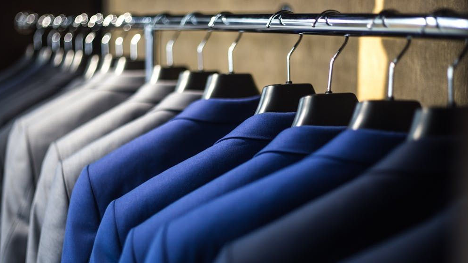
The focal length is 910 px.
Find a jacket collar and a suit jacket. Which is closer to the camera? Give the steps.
Jacket collar: at (220, 110), depth ≈ 194.9 cm
Suit jacket: at (215, 188), depth ≈ 156.1 cm
Compare the depths: 156.1 < 194.9
Answer: suit jacket
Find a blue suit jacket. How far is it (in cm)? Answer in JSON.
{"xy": [175, 190], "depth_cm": 170.5}
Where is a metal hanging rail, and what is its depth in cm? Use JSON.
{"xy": [293, 24], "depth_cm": 176.7}
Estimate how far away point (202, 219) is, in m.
1.442
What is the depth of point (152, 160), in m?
1.921
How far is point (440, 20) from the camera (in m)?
1.417
